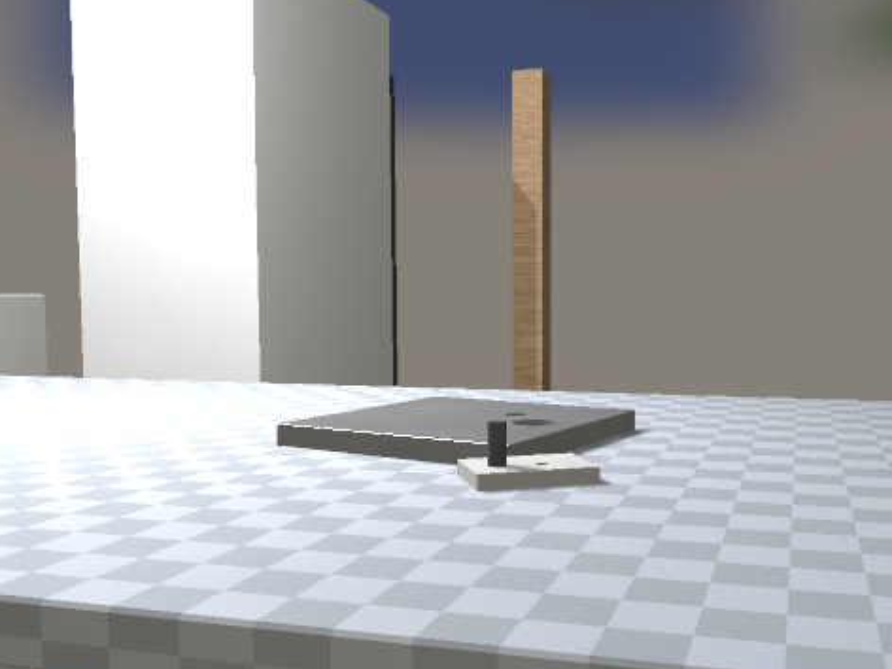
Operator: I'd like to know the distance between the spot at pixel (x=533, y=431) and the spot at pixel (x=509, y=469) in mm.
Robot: 112
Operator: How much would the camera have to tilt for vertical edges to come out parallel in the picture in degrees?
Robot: 3
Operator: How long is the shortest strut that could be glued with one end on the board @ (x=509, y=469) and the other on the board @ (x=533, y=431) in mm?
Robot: 5
